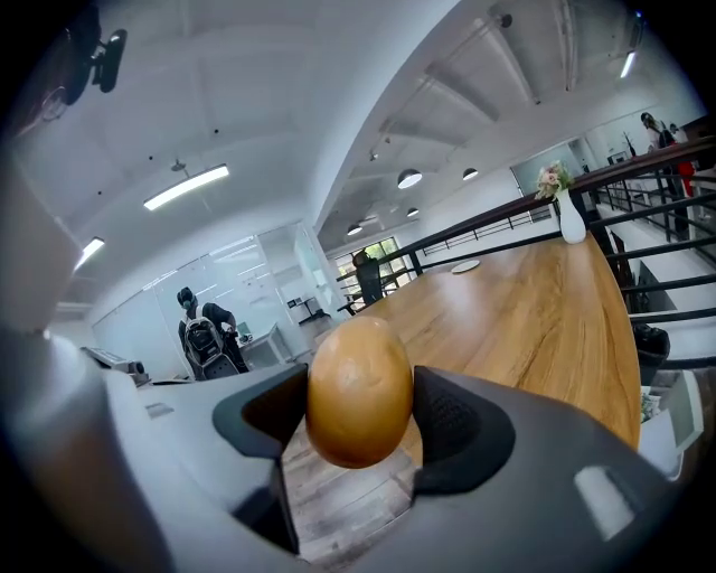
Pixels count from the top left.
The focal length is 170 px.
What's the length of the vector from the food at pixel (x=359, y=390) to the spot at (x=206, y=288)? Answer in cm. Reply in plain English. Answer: Somewhere around 366 cm.
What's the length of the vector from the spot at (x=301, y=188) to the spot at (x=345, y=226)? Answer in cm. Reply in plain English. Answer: Somewhere around 309 cm.
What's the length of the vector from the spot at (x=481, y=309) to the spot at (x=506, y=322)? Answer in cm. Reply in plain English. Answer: Somewhere around 11 cm.
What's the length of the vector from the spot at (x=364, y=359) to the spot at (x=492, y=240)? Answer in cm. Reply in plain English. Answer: Somewhere around 688 cm.
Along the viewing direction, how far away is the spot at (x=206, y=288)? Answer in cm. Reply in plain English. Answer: The depth is 244 cm.
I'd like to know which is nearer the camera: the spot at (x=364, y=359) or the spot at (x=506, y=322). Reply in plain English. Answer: The spot at (x=364, y=359), by the look of it.
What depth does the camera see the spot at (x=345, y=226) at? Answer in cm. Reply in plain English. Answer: The camera is 625 cm from the spot at (x=345, y=226).
